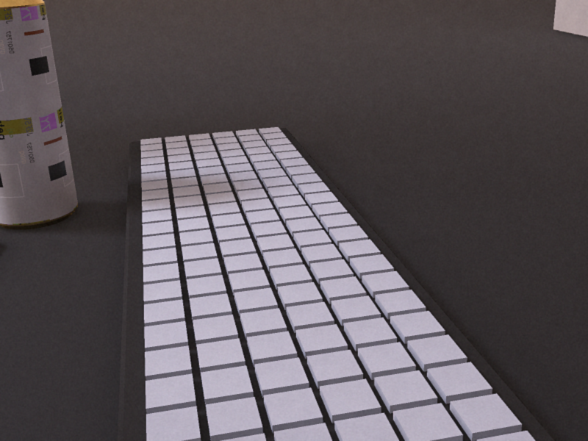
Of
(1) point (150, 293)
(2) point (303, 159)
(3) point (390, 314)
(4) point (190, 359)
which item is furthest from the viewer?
(2) point (303, 159)

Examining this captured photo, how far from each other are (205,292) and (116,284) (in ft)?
0.233

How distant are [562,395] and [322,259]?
0.399 feet

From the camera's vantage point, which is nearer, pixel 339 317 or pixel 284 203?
pixel 339 317

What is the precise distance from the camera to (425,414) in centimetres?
21.5

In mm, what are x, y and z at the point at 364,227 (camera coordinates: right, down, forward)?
(38, 4, 368)

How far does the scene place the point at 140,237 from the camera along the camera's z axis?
0.368 metres

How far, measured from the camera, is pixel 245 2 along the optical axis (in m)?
2.193

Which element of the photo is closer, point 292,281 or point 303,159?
point 292,281

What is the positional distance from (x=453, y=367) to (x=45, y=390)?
15.3cm

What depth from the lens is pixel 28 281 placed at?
35.6 centimetres

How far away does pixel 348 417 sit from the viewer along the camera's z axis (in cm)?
21.8

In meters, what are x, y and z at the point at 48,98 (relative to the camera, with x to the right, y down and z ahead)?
(-0.144, -0.072, 0.407)

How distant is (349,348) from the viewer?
10.15 inches

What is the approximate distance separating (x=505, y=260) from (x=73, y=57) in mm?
968

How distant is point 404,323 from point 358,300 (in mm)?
26

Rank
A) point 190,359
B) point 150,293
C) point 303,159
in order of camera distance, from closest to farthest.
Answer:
1. point 190,359
2. point 150,293
3. point 303,159

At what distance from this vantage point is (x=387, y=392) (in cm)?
22.7

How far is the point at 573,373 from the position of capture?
26.2 cm

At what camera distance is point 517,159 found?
0.516 metres

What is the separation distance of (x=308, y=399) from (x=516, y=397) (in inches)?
2.67

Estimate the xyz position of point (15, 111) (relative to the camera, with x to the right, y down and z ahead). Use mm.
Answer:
(-159, -62, 396)

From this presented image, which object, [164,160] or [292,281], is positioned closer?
[292,281]
